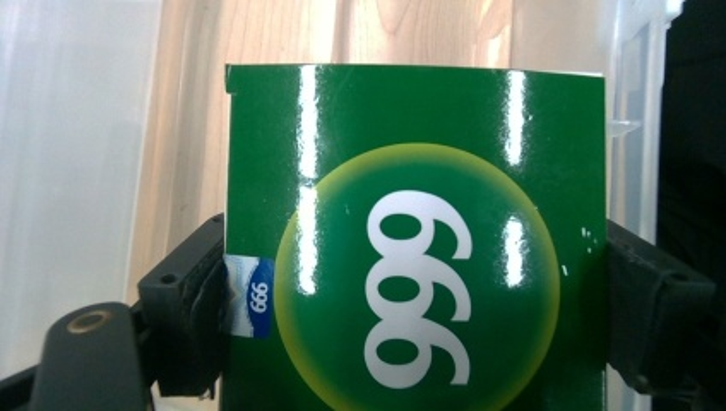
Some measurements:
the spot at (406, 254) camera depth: 2.8 inches
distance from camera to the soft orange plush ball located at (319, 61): not visible
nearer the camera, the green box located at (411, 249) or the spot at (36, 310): the green box located at (411, 249)
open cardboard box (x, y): no open cardboard box in this image
